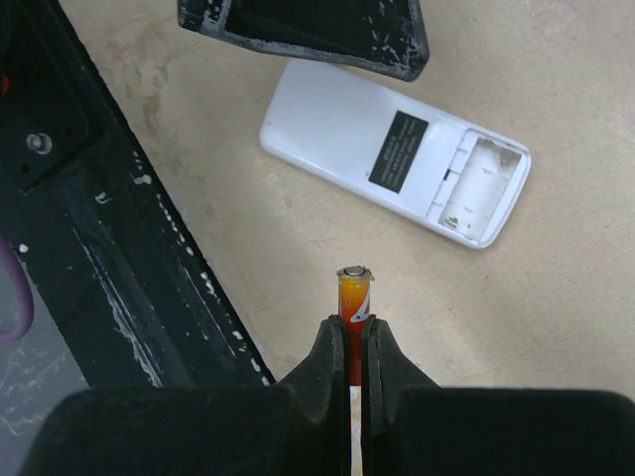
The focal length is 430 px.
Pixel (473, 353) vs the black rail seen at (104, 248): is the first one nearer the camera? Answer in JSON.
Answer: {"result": true}
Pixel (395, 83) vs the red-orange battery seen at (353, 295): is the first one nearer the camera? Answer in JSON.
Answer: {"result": false}
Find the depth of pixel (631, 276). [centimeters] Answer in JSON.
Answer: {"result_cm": 19.0}
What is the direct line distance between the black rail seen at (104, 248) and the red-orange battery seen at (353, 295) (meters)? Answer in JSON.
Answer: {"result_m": 0.205}
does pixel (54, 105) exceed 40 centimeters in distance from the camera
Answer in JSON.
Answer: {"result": false}
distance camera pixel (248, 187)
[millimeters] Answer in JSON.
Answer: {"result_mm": 254}
